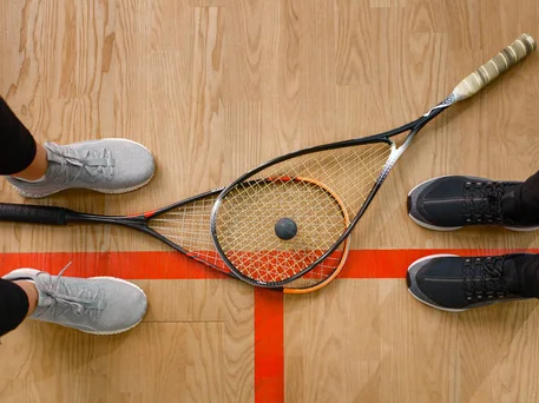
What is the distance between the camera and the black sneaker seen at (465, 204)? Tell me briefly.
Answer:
The depth of the black sneaker seen at (465, 204) is 43.0 inches.
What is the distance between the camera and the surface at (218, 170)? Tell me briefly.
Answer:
The depth of the surface at (218, 170) is 45.7 inches.
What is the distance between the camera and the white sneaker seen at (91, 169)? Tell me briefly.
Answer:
The depth of the white sneaker seen at (91, 169) is 43.4 inches.
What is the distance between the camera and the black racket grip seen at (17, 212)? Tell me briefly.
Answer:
The depth of the black racket grip seen at (17, 212) is 43.7 inches.
